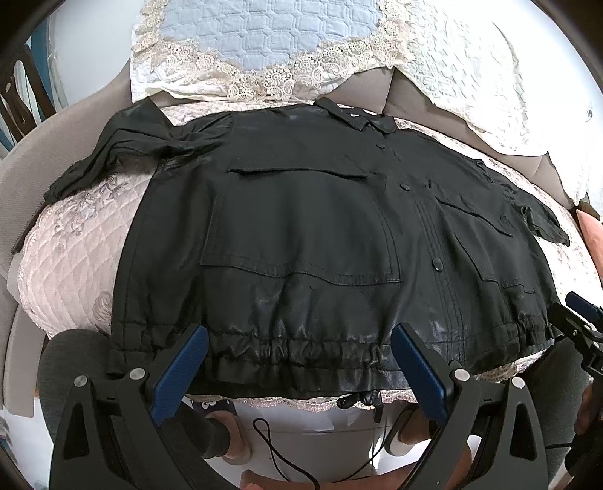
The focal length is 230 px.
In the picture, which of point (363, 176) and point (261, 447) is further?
point (261, 447)

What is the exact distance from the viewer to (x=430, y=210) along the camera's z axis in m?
0.241

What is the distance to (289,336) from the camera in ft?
0.464

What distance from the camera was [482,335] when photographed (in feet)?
0.482

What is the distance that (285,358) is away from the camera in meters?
0.136

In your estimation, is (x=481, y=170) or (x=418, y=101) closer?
(x=481, y=170)

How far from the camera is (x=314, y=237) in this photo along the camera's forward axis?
0.614ft

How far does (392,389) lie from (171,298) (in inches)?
6.61

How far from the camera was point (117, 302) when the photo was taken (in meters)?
0.139

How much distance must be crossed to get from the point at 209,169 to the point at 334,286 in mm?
180

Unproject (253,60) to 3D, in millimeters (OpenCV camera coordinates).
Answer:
(-100, -448, 376)

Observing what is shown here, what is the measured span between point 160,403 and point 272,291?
0.358 ft

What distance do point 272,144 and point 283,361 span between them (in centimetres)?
25.1

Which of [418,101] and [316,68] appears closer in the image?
[316,68]

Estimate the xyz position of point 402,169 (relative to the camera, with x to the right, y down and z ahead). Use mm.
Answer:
(152, -131, 299)

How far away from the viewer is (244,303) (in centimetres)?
15.2

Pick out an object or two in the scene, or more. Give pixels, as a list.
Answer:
- quilted pink cushion (75,264)

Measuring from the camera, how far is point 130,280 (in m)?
0.153
